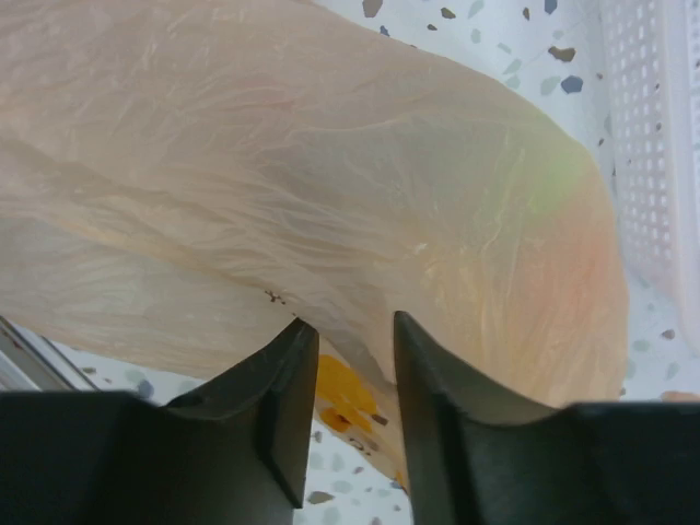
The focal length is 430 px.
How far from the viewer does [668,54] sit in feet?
0.65

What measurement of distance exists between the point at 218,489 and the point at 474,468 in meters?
0.03

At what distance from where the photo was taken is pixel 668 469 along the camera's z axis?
0.099 feet

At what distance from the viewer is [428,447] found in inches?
2.89

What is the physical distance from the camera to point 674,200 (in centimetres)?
21.3

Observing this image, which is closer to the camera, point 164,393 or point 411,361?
point 411,361

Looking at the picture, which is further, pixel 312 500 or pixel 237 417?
pixel 312 500

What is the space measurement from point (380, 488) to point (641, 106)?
1.074 ft

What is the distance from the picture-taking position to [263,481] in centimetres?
6.6

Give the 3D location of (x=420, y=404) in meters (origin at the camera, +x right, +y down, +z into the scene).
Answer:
(0.012, 0.026, 0.081)

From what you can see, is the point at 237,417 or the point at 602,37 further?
the point at 602,37

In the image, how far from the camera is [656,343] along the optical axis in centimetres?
34.1

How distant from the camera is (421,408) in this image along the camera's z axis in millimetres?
80

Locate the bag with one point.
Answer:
[361, 186]

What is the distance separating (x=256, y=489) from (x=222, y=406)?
0.01 m

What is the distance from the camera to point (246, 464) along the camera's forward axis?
0.06m

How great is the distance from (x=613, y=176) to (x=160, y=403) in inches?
14.79

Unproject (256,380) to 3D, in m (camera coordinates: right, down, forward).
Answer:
(-0.020, 0.022, 0.086)
